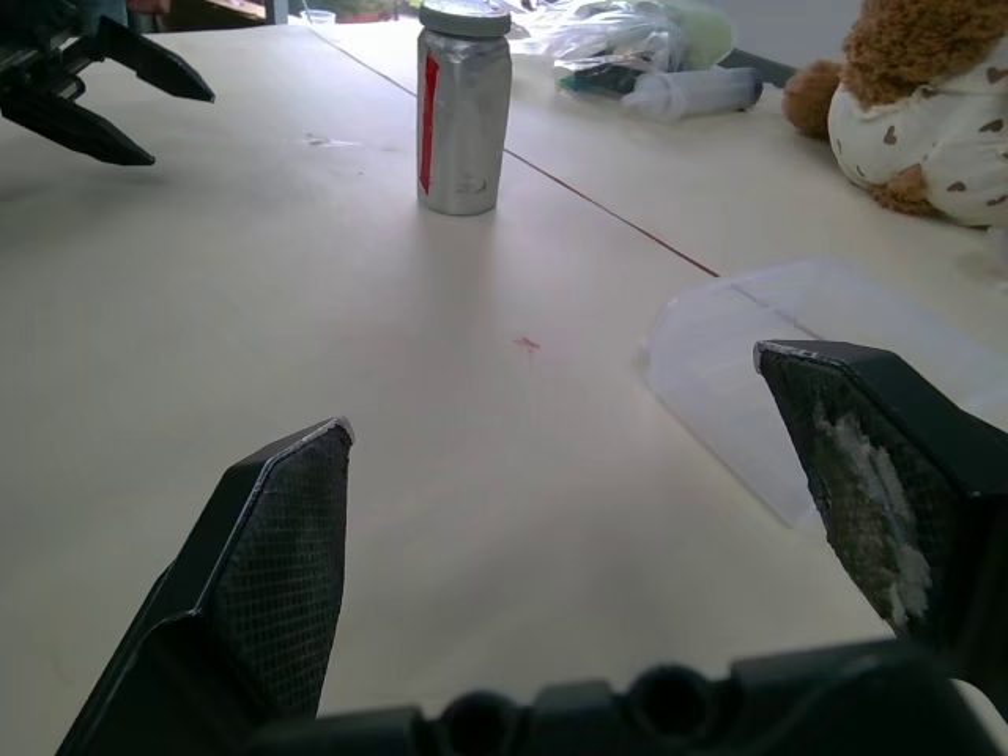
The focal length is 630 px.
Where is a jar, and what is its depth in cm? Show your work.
Location: (465, 111)
Endpoints: (416, 107), (509, 107)
Apparent size = 509 - 416 = 93 px
Actual size ≈ 5.0 cm
Depth = focal length × actual size / apparent size = 630 × 5.0 / 93 = 33.9 cm
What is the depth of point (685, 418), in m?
0.248
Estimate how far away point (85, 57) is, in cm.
31.9
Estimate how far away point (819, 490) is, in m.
0.083
